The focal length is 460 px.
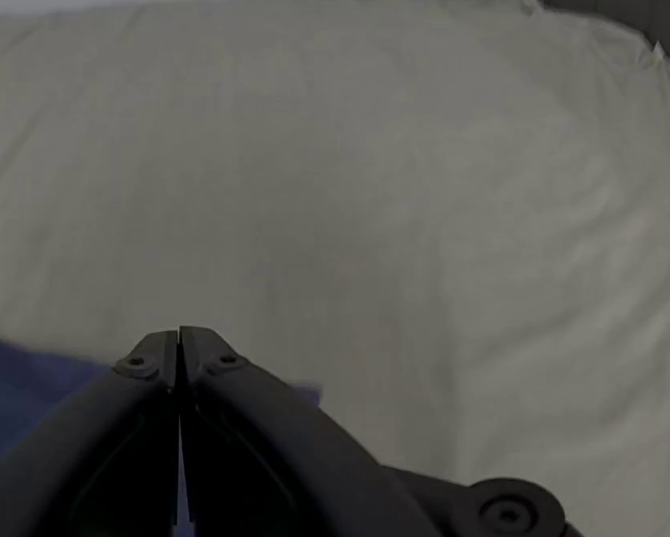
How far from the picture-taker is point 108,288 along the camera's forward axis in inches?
10.56

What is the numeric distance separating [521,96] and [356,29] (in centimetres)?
30.3

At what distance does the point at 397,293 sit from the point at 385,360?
5.2cm

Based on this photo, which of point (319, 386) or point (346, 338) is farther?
point (346, 338)

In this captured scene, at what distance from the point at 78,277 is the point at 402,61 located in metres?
0.481

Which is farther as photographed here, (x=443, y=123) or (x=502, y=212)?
(x=443, y=123)

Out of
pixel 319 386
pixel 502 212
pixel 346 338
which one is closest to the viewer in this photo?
pixel 319 386

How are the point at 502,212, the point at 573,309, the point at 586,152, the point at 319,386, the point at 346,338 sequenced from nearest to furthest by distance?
the point at 319,386, the point at 346,338, the point at 573,309, the point at 502,212, the point at 586,152

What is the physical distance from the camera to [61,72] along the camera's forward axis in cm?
48.6

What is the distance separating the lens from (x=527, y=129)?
0.455 m

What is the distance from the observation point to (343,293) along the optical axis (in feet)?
0.969

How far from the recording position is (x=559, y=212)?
1.211 ft

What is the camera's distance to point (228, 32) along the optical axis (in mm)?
636

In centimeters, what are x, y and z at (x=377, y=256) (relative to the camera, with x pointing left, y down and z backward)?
(-2.9, -0.8, -32.0)

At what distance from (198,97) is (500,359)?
39.2 cm

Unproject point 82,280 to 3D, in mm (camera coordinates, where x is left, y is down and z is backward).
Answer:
(160, 15, -267)

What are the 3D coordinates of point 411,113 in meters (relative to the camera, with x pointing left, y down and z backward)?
(-0.085, -0.154, -0.461)

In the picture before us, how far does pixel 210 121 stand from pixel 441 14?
0.568 m

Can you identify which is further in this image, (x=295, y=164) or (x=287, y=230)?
(x=295, y=164)

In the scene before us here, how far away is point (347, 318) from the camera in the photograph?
0.282 m

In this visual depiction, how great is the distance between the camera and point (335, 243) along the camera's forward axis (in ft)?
1.065

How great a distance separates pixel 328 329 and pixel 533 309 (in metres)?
0.138

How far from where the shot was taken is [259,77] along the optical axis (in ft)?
1.646
